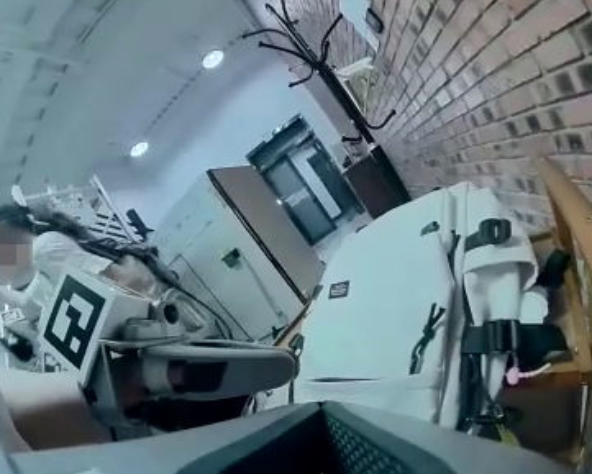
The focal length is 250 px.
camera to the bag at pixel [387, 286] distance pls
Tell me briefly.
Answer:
Roughly 0.299 m from the viewpoint.
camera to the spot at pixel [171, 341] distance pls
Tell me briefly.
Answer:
Roughly 0.173 m from the viewpoint.
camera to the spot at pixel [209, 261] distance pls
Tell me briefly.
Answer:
Roughly 2.698 m from the viewpoint.
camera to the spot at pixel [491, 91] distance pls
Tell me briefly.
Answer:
Roughly 0.521 m from the viewpoint.
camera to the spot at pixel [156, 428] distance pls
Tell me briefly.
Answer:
Roughly 0.137 m from the viewpoint.
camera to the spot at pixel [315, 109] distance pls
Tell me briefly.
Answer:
Roughly 5.080 m from the viewpoint.
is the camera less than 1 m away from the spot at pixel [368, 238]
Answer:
yes
